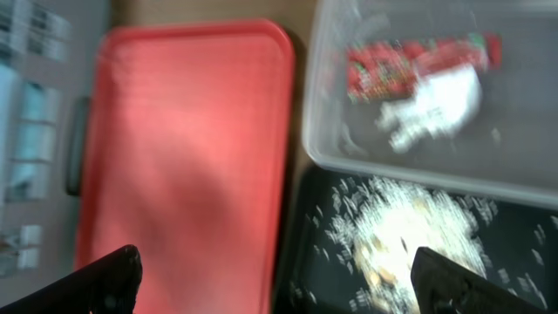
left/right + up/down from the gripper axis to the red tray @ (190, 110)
11.5 centimeters left, 2.8 centimeters down
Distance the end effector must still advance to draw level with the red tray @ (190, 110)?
About 29.1 centimeters
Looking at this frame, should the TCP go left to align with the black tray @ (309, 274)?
No
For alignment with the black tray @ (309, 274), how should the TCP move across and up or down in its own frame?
3.6 centimeters right, 17.9 centimeters down
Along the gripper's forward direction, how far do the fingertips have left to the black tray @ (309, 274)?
About 16.0 centimeters
